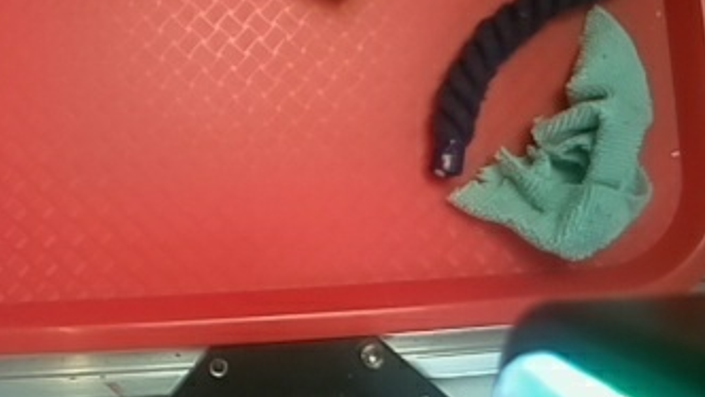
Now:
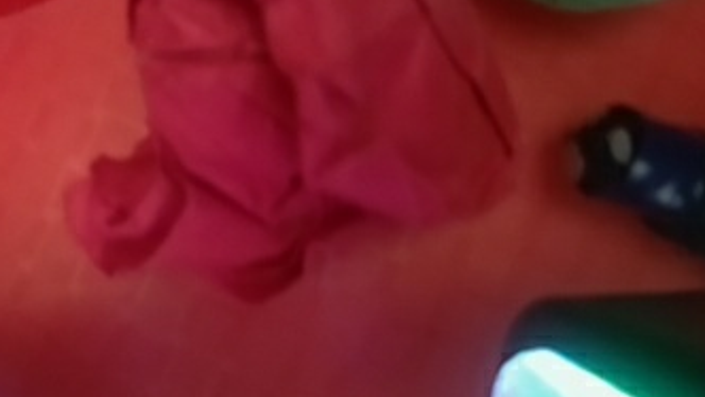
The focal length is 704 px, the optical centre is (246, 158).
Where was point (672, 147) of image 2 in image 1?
out of view
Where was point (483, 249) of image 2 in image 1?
out of view
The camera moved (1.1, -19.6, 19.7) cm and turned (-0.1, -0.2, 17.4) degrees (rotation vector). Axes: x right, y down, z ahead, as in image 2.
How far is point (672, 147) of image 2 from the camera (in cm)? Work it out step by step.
Match in image 1: out of view, so can't triangulate
Depth by eye ≈ 8.5 cm
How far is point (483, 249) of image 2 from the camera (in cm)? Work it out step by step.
Match in image 1: out of view, so can't triangulate
Depth by eye ≈ 10.1 cm
